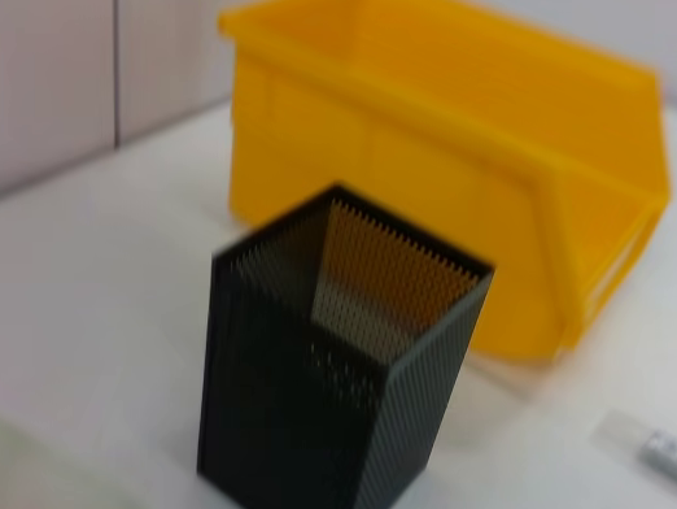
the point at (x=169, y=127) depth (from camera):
0.538 metres
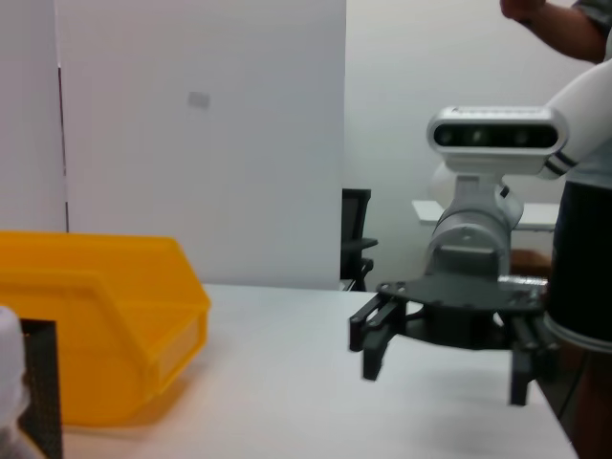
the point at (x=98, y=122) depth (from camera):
0.837 metres
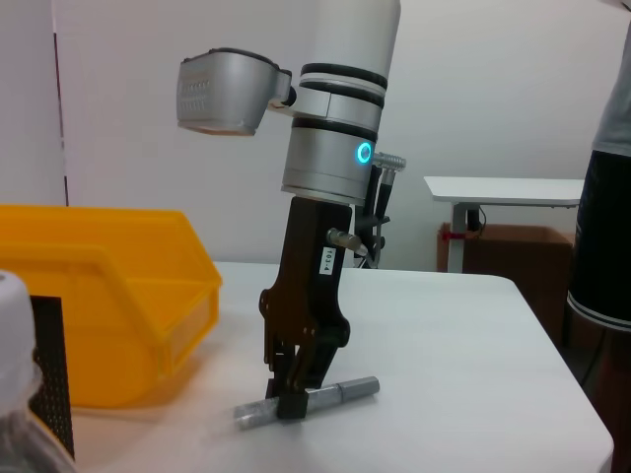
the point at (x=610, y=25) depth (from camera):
2.500 metres
